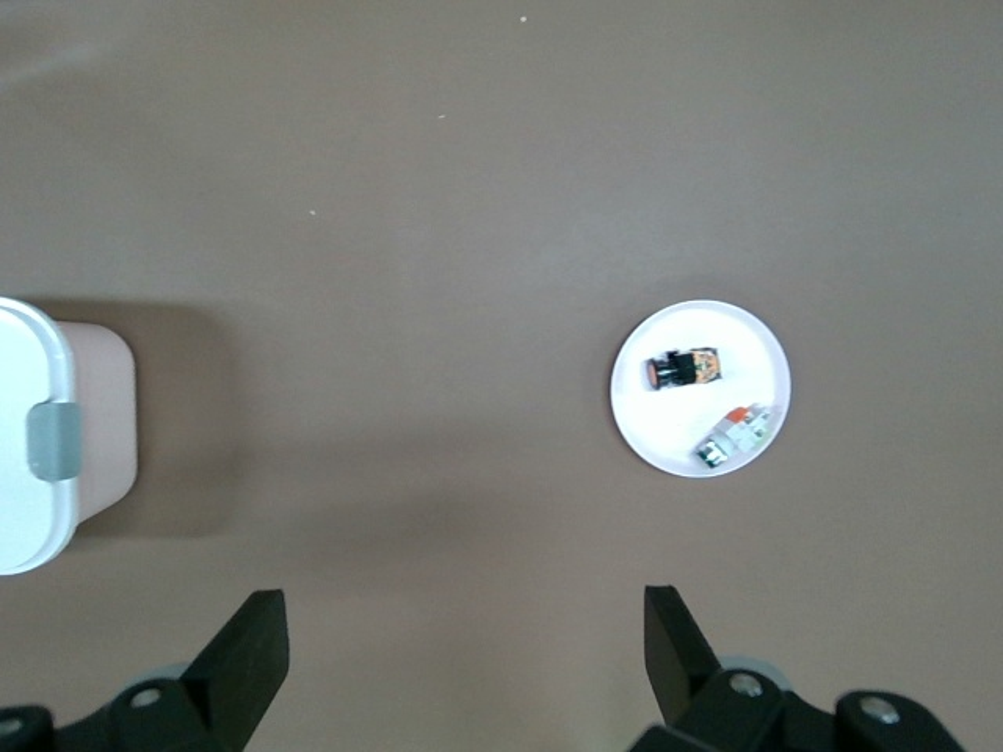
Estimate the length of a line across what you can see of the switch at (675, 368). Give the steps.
Actual span ≈ 7.3 cm
Edge pixels: (647, 372), (718, 363)
Apparent span = √((718 − 647)² + (372 − 363)²) = 72 px
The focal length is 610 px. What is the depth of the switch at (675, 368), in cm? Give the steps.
Depth = focal length × actual span ÷ apparent span = 610 × 7.3 ÷ 72 = 61.8 cm
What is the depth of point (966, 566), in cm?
65.7
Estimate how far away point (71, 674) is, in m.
0.682
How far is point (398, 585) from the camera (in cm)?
66.8
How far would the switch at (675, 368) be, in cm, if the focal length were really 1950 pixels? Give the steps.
Depth = focal length × actual span ÷ apparent span = 1950 × 7.3 ÷ 72 = 197.7 cm
